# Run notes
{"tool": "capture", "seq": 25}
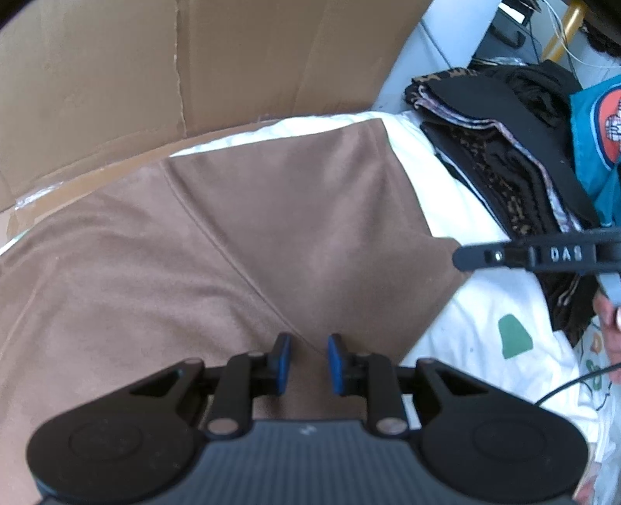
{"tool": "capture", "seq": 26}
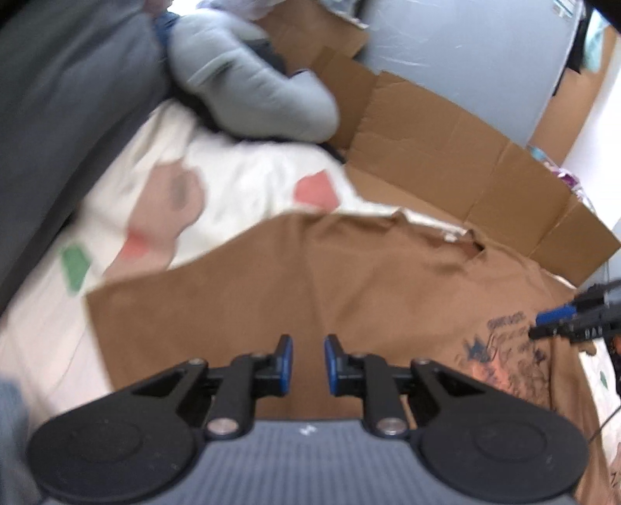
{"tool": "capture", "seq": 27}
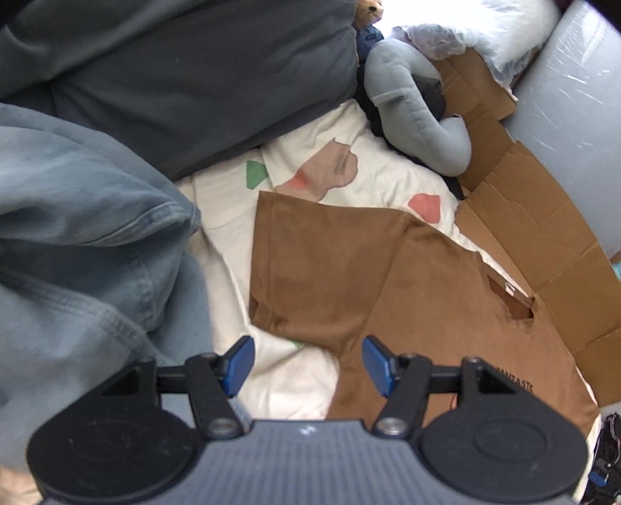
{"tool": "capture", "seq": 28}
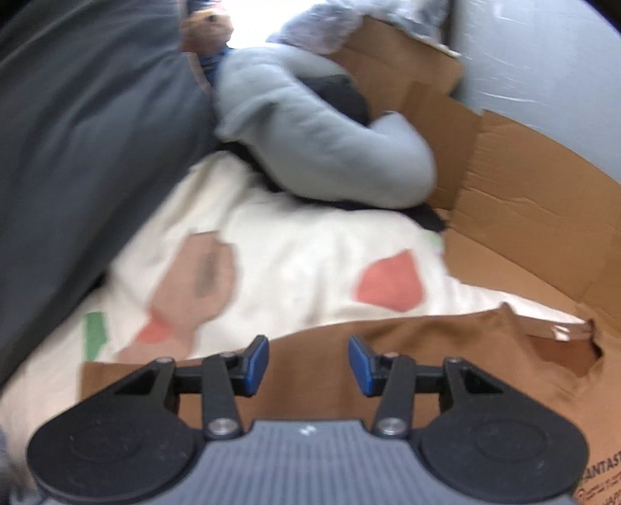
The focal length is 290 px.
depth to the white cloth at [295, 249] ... 9 inches
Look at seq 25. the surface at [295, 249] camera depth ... 7 inches
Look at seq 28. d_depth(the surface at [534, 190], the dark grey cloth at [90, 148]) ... 6 inches
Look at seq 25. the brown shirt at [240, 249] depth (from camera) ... 7 inches
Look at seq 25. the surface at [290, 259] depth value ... 7 inches
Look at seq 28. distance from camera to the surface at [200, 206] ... 10 inches
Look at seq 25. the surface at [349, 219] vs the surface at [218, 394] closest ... the surface at [218, 394]
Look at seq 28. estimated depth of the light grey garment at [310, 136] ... 9 inches
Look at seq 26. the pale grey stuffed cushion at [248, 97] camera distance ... 11 inches
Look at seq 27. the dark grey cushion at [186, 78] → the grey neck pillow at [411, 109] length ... 13 inches
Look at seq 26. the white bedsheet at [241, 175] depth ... 11 inches
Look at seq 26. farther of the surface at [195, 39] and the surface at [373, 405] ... the surface at [195, 39]
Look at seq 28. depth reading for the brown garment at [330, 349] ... 7 inches
